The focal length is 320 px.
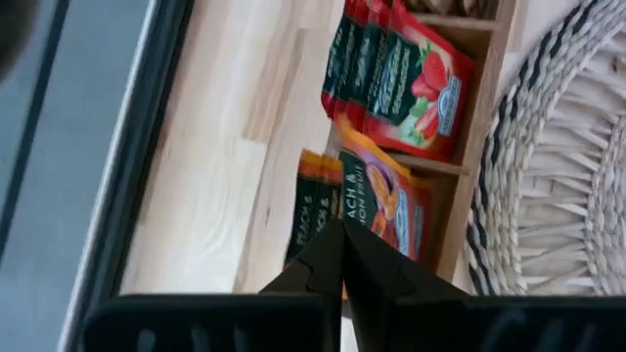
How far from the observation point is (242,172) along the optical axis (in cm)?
23.6

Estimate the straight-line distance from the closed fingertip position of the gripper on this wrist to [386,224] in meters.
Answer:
0.041

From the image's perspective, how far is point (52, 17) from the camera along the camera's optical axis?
1.316 m

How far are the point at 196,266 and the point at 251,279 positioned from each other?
46 millimetres

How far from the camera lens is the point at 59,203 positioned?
4.047 feet

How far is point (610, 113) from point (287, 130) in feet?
0.657

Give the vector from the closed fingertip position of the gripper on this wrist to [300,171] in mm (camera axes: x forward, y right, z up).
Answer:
(43, -17, 23)

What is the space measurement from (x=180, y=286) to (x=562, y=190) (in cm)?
26.6

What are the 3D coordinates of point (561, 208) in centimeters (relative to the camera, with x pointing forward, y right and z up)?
(18.6, 14.6, -1.8)

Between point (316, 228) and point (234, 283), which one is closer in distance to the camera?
point (316, 228)

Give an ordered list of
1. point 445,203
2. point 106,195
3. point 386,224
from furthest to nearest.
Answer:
point 106,195
point 445,203
point 386,224

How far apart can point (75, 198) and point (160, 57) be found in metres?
1.277

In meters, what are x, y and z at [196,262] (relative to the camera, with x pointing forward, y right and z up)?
(0.238, -0.090, -0.063)

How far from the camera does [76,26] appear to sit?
4.213ft

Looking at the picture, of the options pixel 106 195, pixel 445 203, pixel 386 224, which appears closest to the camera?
pixel 386 224

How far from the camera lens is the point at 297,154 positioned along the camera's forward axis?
0.228 meters

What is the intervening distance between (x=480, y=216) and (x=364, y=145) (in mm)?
100

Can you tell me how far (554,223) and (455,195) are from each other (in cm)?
7.7

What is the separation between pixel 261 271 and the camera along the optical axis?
8.92 inches

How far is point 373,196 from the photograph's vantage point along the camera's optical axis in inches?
5.62

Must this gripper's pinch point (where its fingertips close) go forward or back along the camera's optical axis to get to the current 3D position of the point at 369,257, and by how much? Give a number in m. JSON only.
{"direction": "back", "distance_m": 0.034}

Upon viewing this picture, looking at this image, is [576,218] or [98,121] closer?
[576,218]

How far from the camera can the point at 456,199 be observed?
0.160m

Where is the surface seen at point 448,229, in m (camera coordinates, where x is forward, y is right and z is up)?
(0.159, 0.067, -0.025)

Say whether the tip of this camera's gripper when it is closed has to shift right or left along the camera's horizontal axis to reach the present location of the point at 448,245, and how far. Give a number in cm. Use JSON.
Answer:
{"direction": "right", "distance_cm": 5.7}

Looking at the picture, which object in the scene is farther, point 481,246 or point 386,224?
point 481,246

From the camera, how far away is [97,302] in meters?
0.238
